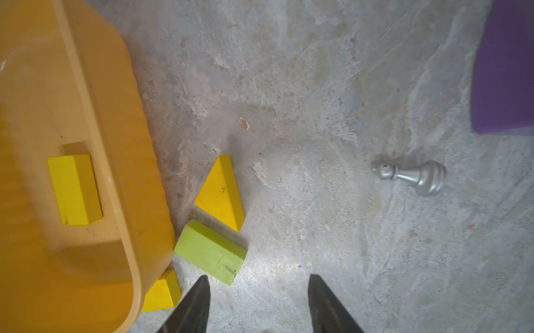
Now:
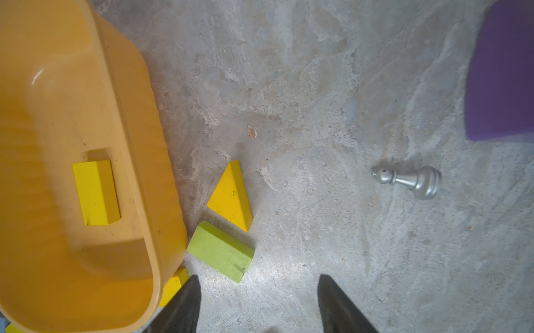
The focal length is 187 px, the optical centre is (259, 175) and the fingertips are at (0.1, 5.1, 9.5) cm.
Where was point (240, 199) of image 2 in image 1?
[230, 196]
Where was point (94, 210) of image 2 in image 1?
[73, 208]
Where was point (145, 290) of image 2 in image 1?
[128, 295]
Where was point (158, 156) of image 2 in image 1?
[141, 150]
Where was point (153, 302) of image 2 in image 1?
[135, 307]
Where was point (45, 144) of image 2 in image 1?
[18, 137]
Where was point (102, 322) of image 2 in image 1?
[80, 329]
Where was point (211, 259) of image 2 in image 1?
[200, 260]
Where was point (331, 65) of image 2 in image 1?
[329, 51]
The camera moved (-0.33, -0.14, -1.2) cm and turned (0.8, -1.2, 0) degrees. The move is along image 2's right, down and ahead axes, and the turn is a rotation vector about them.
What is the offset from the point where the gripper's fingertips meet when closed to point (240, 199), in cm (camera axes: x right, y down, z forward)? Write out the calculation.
Same point in image 1: (230, 196)
Lens distortion: small
Corrected for the turn = (230, 196) rotated by (-0.8, 1.2, 0) degrees = (234, 199)
Parallax in x = 234 - 240 = -6 px, too small to triangulate
Depth: about 15.7 cm
Right of the camera: about -1.6 cm
Down from the camera: about 1.8 cm
From the fingertips = (right, down, depth) - fingertips = (-1.6, 1.8, 15.7) - (0.1, 5.1, 9.5) = (-1.7, -3.3, 6.2) cm
Is that point where the fingertips would close? no
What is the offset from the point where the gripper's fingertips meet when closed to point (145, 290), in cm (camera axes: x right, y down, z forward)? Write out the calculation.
Same point in image 1: (128, 295)
Lens distortion: small
Corrected for the turn = (128, 295) rotated by (-0.8, 1.2, 0) degrees = (133, 297)
Parallax in x = 133 - 145 = -12 px
Pixels from centre = 133 - 259 = -126 px
Depth = (focal length * move right - pixels from centre * move ahead) / parallax = (187 * (-0.33) - (-126) * (-1.2)) / (-12) = (-61.71 - 151.2) / (-12) = -212.91 / (-12) = 17.7 cm
Right of the camera: about -10.7 cm
Down from the camera: about 10.1 cm
From the fingertips = (right, down, depth) - fingertips = (-10.7, 10.1, 17.7) - (0.1, 5.1, 9.5) = (-10.8, 5.0, 8.2) cm
Is that point where the fingertips would close? no
